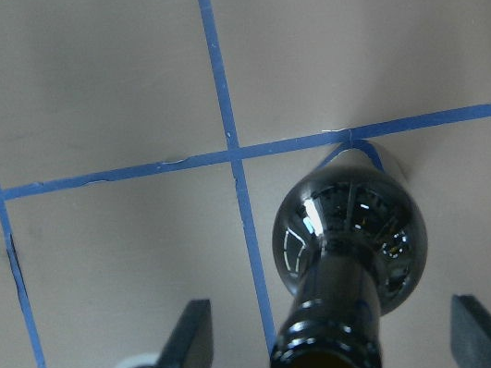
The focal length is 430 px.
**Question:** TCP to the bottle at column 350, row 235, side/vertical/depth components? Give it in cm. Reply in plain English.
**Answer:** Go 0.9 centimetres right, 2.5 centimetres up and 1.0 centimetres forward.

